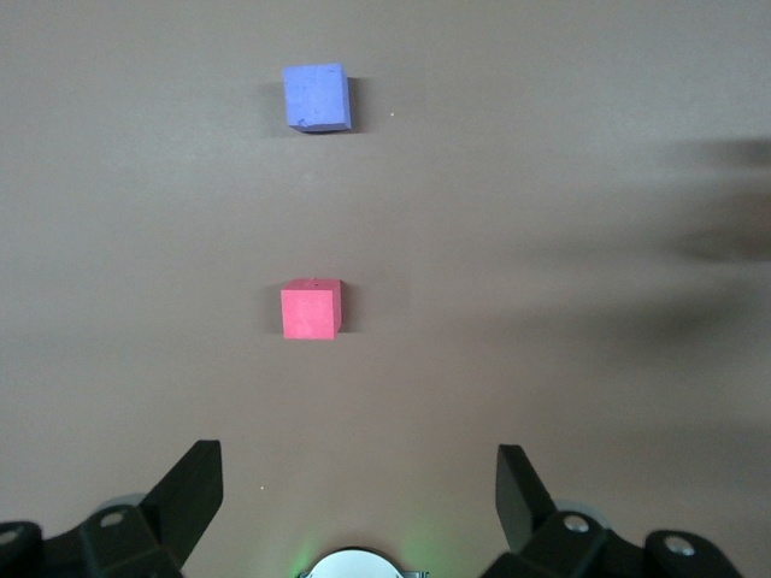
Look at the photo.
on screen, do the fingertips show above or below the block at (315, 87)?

Below.

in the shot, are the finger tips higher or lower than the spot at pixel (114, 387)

Lower.

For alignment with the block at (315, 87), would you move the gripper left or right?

Left.

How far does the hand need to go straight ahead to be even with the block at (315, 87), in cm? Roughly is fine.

About 34 cm.

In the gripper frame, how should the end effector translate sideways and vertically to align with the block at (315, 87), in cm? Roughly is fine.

Left by 7 cm, up by 25 cm.

